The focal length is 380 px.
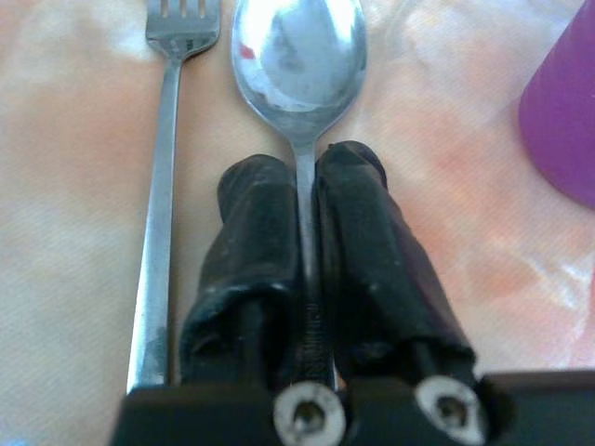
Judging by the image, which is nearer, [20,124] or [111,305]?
[111,305]

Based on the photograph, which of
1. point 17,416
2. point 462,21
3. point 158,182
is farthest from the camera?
point 462,21

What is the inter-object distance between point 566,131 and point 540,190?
0.019 metres

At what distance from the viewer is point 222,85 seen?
10.8cm

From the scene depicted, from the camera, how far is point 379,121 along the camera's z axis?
0.113 metres

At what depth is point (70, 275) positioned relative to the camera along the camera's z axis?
0.294 ft

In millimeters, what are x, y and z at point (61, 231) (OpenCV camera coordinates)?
(-60, 3, 94)

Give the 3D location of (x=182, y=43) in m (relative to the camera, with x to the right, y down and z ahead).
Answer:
(-0.037, -0.058, 0.121)

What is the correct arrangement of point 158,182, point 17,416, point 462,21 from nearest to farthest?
point 17,416 < point 158,182 < point 462,21

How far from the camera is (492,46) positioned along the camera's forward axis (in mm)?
122

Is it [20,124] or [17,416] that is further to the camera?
[20,124]

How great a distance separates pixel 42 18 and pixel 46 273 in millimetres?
86

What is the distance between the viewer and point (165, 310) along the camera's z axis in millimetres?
91

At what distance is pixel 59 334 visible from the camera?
3.33 inches

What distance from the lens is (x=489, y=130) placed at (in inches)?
4.39

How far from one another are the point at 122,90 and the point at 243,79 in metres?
0.037

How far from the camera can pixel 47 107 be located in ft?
0.357

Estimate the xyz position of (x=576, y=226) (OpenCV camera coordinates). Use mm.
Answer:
(75, 2, 99)

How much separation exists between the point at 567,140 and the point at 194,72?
107 millimetres

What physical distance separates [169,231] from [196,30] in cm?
7.1

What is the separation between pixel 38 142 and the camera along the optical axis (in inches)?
4.12

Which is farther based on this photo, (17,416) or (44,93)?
(44,93)
